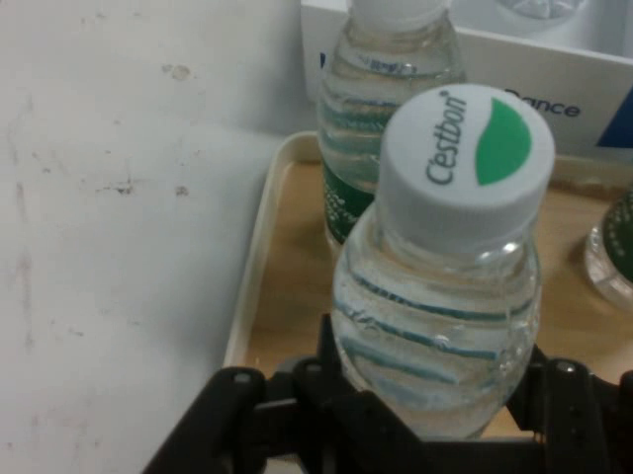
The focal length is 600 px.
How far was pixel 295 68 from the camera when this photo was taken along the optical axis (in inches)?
16.52

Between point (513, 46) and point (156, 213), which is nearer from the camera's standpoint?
point (513, 46)

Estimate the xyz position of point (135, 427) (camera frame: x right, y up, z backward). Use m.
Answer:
(-0.095, -0.100, -0.315)

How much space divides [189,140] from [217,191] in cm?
4.5

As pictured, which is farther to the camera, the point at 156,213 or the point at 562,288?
the point at 156,213

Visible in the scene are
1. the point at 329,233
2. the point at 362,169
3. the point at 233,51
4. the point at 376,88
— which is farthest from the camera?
the point at 233,51

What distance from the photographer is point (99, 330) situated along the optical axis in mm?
340

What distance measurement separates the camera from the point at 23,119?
0.412 metres

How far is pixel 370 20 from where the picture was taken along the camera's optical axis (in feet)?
0.614

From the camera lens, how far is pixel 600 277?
311 millimetres

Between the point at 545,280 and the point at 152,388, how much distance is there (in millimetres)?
223

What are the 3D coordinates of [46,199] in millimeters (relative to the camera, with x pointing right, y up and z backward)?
(-171, 23, -381)

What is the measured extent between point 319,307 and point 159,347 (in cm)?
9.2

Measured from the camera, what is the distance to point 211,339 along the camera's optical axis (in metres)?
0.335

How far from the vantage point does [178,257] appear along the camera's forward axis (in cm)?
35.9

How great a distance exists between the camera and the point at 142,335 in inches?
13.29

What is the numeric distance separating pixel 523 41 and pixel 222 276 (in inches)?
8.22

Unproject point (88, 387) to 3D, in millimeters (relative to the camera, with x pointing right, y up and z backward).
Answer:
(-123, -82, -326)

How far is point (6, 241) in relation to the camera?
369mm

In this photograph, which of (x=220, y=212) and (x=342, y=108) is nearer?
(x=342, y=108)

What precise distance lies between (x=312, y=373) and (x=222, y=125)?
294 millimetres

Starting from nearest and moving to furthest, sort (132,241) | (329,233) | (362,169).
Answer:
1. (362,169)
2. (329,233)
3. (132,241)

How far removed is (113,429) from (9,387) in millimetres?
65
